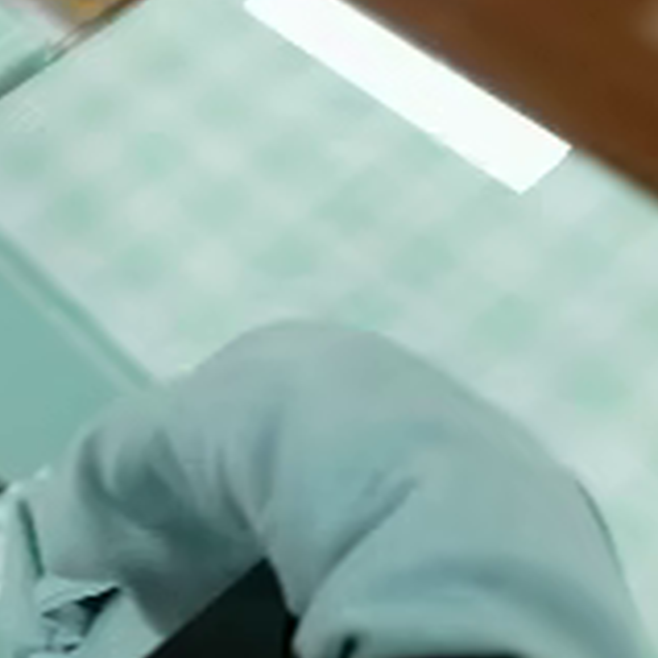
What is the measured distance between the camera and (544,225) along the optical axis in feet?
2.270

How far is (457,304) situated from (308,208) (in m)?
0.141

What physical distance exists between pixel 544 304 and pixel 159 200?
1.006 feet

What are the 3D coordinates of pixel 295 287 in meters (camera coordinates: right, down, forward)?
(-0.024, -0.030, 0.693)

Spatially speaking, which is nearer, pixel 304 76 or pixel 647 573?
pixel 647 573

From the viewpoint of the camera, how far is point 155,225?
736 millimetres

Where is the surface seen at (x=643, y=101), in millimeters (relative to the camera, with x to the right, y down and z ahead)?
(240, -173, 739)

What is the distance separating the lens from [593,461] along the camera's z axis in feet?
1.972

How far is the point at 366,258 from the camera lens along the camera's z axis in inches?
27.39

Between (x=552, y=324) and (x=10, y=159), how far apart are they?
0.455 meters

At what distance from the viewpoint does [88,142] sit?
0.783 m

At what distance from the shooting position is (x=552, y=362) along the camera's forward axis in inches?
25.08

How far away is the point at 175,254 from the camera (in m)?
0.722

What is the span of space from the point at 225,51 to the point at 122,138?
11.7cm

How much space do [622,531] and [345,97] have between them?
1.322ft

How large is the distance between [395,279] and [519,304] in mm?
89

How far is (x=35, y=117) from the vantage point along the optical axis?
801mm

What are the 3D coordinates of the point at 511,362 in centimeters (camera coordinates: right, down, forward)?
(12.3, 2.2, 64.0)

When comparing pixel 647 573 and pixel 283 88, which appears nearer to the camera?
pixel 647 573

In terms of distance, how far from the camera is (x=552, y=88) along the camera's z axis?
756mm
